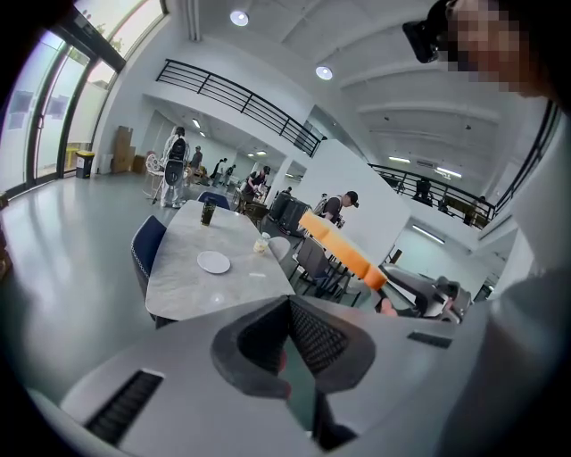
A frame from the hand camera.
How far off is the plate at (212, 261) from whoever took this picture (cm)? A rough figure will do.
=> 57 cm
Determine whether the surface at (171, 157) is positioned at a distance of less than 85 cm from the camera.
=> no
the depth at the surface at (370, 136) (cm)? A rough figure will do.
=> 525 cm
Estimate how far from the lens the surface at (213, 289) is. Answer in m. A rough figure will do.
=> 0.45 m
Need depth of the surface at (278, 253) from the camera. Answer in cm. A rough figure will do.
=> 106 cm
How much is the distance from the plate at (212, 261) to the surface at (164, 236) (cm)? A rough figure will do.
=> 28 cm
